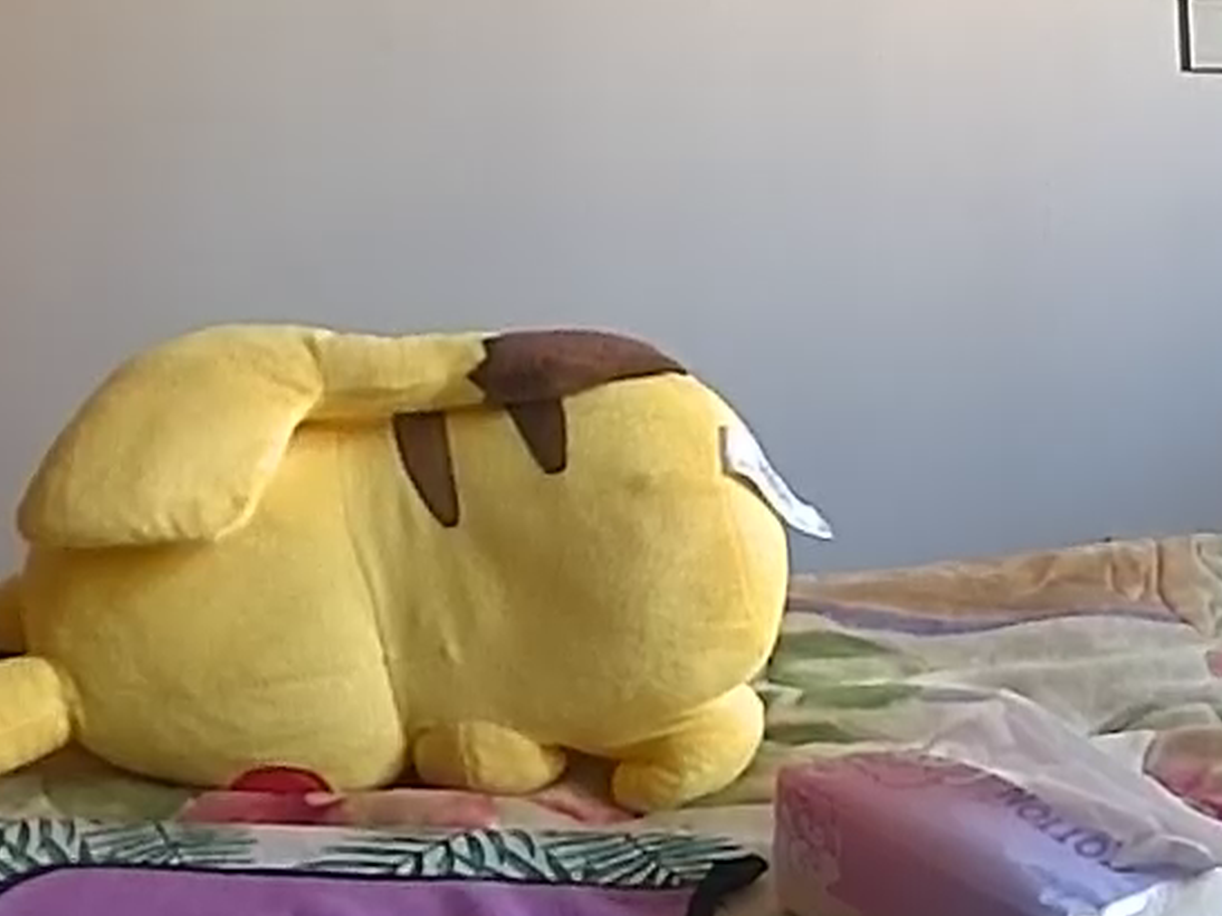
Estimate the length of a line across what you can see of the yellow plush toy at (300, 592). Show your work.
Real size ≈ 21.4 cm
Edges: (300, 329), (301, 769)
Size in pixels = √((301 − 300)² + (769 − 329)²) = 440 px
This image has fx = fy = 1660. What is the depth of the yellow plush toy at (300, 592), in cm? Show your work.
Depth = focal length × real size ÷ size in pixels = 1660 × 21.4 ÷ 440 = 80.7 cm
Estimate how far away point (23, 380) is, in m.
1.86
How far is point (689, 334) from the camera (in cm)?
176.3
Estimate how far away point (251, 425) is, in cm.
76.8
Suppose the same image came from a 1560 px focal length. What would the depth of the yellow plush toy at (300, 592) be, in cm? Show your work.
Depth = focal length × real size ÷ size in pixels = 1560 × 21.4 ÷ 440 = 75.9 cm
